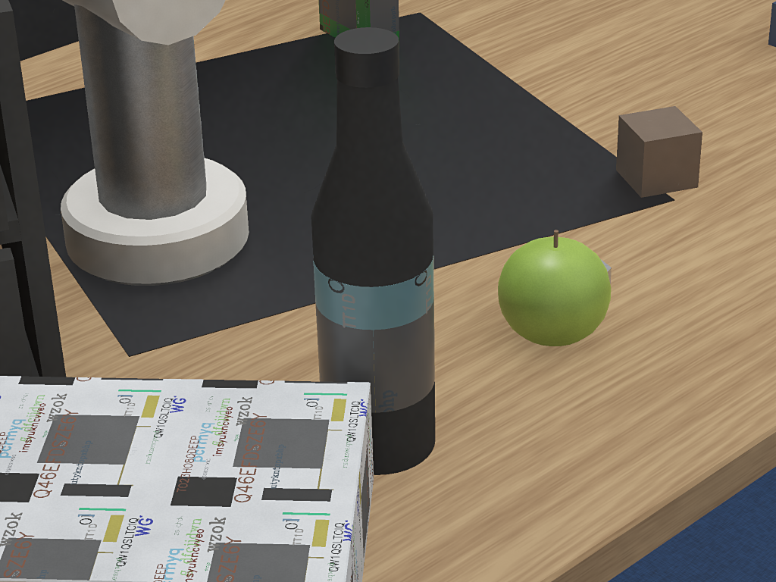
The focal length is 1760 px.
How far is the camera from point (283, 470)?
2.676 feet

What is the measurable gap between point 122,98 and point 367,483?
304mm

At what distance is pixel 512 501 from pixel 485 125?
16.60 inches

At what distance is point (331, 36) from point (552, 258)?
1.527ft

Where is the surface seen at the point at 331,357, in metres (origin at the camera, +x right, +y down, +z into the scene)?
(-0.028, 0.033, 0.885)

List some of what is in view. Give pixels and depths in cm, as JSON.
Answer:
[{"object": "block", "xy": [658, 151], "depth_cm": 113.9}]

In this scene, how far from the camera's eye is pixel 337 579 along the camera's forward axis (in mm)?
751

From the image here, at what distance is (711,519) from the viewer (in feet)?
6.88

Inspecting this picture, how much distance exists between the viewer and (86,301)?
1062 mm

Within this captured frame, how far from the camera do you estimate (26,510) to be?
2.609ft

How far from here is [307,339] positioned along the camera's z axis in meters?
1.02

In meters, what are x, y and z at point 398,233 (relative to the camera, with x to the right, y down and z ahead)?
(0.005, -0.028, 0.841)

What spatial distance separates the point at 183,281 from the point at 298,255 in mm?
75

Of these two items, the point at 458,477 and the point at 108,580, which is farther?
the point at 458,477

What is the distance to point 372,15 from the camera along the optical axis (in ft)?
4.37

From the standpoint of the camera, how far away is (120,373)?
39.24 inches

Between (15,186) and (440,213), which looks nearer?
(15,186)

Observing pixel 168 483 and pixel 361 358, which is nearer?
pixel 168 483
